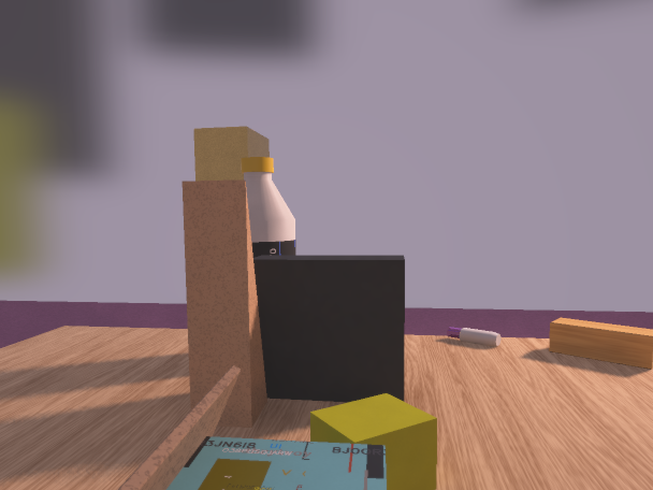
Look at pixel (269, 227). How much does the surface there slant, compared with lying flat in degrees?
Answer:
90
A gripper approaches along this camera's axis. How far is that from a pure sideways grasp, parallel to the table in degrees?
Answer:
4
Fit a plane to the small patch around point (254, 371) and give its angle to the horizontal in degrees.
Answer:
90
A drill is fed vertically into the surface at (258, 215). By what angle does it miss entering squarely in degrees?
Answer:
61
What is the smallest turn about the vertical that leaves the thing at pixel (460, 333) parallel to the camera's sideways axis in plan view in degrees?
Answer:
39
